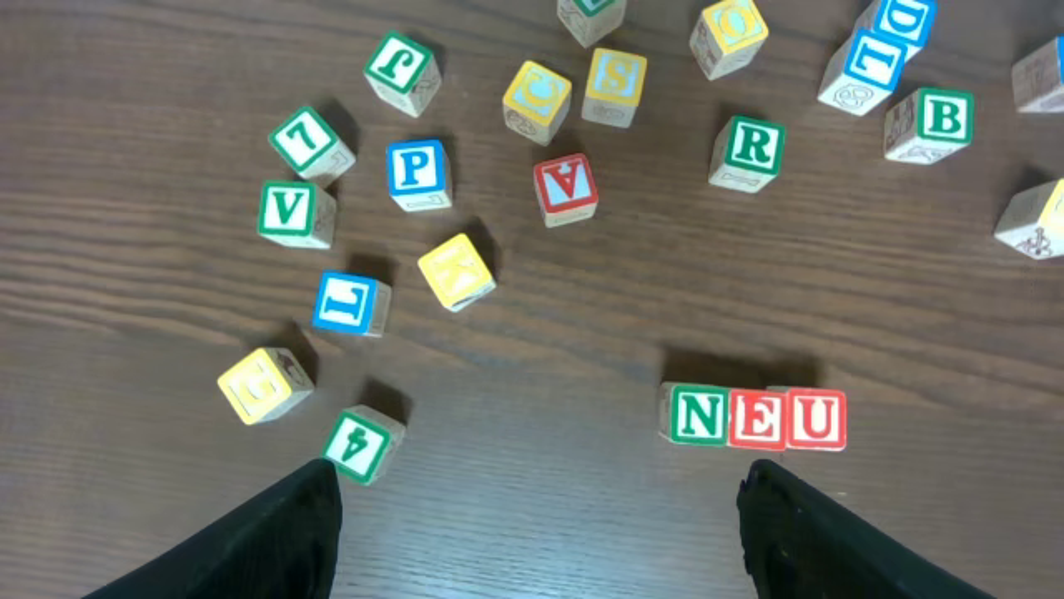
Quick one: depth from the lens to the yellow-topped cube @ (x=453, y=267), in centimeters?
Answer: About 28.7 centimeters
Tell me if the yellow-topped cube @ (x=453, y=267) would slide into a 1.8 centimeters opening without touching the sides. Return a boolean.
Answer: False
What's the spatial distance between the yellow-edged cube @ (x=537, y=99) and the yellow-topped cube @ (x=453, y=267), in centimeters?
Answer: About 10.4 centimeters
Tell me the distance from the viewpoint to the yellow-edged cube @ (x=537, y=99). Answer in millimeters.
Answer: About 297 millimeters
